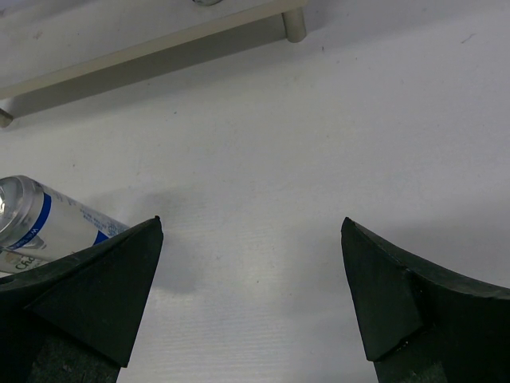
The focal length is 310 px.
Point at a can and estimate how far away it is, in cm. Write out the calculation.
Location: (46, 227)
Edges: (37, 258), (67, 197)
Apparent size = sqrt((67 - 37)**2 + (258 - 197)**2) = 68 px
True size ~ 4.9 cm
Depth = focal length * true size / apparent size = 310 * 4.9 / 68 = 22.3 cm
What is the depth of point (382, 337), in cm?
9.8
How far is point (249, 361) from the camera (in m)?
0.254
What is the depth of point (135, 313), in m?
0.119
